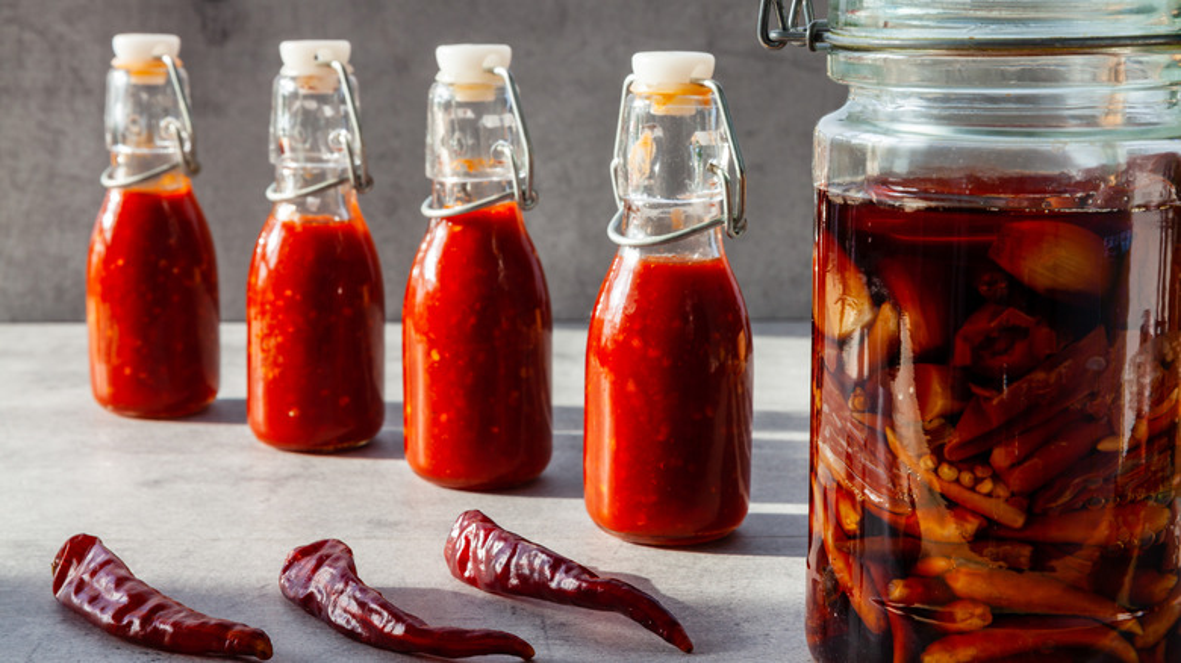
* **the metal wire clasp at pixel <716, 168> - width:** 4.8 centimetres.
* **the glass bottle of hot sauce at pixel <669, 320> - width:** 4.9 centimetres.
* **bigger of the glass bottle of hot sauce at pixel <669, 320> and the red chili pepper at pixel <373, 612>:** The glass bottle of hot sauce.
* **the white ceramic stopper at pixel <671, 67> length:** 2.5 centimetres.
